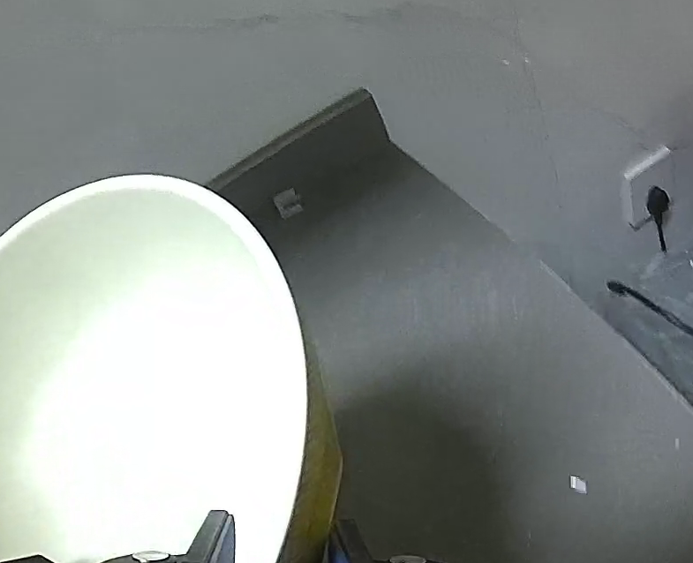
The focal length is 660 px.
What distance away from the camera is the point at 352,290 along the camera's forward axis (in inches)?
17.15

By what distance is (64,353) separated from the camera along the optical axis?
177 mm

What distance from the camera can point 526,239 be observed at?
70.8cm

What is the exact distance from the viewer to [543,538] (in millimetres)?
277

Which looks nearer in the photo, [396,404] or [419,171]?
[396,404]

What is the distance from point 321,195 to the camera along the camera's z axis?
1.720 feet

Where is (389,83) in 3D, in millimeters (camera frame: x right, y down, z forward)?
(38, -168, 535)

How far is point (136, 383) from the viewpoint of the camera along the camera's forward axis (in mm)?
178

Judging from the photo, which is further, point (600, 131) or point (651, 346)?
point (600, 131)

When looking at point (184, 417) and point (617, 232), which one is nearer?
point (184, 417)

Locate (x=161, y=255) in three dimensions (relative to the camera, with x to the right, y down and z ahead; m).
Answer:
(-0.048, -0.007, 0.165)

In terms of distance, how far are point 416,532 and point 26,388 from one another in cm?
20.5

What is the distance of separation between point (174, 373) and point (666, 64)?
696mm

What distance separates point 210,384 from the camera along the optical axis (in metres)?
0.172

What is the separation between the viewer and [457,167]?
0.611 metres

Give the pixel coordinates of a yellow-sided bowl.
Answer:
(96, 390)

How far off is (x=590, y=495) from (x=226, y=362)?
0.201 meters

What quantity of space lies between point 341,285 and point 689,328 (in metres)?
0.358
